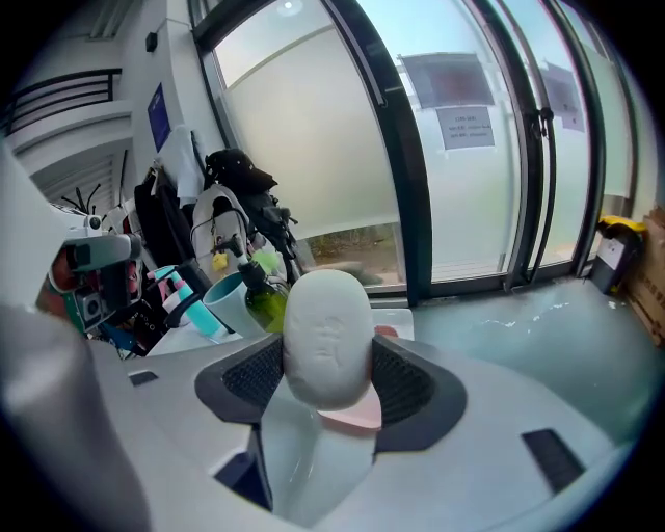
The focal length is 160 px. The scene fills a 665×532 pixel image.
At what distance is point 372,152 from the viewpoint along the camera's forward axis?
72.1 cm

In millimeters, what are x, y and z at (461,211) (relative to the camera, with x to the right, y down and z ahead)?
(744, -281, 714)

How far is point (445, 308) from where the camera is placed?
950 mm

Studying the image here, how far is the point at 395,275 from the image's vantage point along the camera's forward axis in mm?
1222

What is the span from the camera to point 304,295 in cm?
9.0

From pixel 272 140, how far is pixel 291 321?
1.125 metres

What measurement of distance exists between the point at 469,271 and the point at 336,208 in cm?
102.5

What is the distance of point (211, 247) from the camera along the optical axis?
52.5cm

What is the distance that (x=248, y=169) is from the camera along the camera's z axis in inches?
21.31

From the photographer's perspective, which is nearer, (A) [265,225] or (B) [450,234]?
(A) [265,225]

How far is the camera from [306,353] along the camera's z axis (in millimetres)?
79

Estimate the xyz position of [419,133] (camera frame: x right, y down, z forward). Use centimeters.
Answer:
(42.9, -61.8, 57.4)

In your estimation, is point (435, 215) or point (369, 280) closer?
point (435, 215)

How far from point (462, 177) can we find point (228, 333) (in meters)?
1.155

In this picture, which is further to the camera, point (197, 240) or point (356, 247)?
point (356, 247)

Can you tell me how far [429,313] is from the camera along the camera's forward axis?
0.973 m

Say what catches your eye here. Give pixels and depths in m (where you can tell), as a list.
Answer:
- pink dish (351, 417)
- soap (327, 330): 0.082 m

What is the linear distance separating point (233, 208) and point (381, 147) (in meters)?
0.768
